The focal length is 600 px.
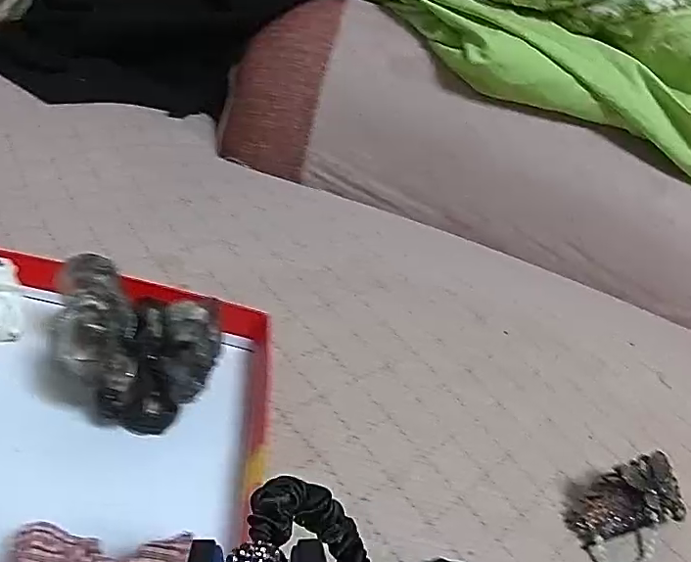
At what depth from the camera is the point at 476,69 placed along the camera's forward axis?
2.056 ft

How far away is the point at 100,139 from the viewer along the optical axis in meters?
0.572

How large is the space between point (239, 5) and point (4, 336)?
0.499 meters

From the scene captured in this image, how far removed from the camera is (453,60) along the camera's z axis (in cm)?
64.2

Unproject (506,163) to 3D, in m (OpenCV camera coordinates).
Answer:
(0.187, -0.141, 0.674)

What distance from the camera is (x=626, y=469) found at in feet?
1.162

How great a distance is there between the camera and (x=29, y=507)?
0.751 ft

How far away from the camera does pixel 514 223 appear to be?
2.293 feet

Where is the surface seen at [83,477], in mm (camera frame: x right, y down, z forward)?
(-124, 91, 255)

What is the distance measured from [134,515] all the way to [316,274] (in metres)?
0.280

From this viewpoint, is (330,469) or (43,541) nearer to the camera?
(43,541)

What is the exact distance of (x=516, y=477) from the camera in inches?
14.78

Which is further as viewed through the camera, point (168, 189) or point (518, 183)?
point (518, 183)

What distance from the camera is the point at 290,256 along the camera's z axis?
0.508 m

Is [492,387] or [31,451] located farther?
[492,387]

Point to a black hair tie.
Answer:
(303, 533)

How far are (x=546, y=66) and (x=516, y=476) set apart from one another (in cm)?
46.7

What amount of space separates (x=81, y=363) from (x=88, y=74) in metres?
0.509
